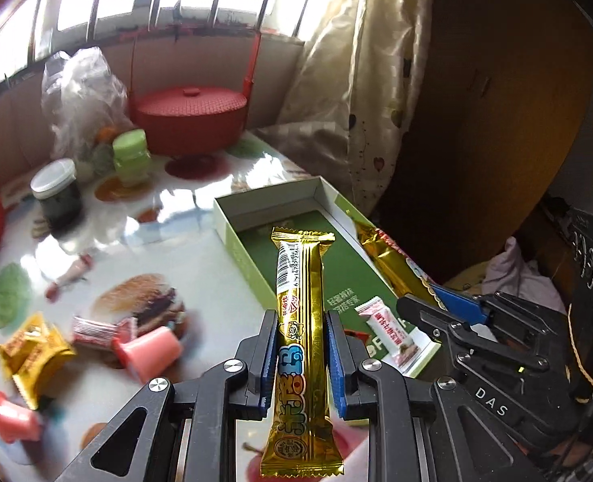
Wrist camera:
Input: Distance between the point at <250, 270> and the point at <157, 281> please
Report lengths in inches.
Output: roughly 3.6 in
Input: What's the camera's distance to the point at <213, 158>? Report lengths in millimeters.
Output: I'd say 366 mm.
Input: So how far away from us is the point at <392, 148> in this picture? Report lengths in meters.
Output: About 0.622 m from the camera.
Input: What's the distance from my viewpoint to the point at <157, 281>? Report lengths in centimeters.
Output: Close to 20.1 cm.
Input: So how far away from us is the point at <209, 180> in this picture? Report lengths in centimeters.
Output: It's roughly 32.3 cm from the lens.
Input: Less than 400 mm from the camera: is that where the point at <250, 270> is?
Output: yes
